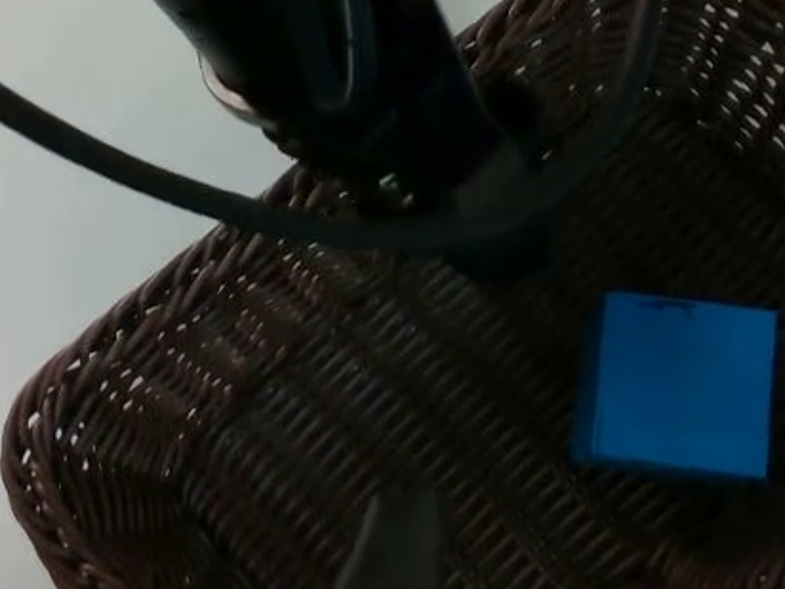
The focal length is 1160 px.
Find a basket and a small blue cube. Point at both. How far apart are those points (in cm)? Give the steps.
Basket: pixel (201, 450), depth ≈ 39.9 cm
Small blue cube: pixel (675, 372), depth ≈ 34.2 cm
Difference across the image ≈ 15.2 cm
Depth difference = 39.9 - 34.2 = 5.7 cm
Distance = √(difference across the image² + depth difference²) = √(15.2² + 5.7²) = 16.2 cm
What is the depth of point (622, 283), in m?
0.410
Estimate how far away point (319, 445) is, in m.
0.398
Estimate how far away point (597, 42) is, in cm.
40.8
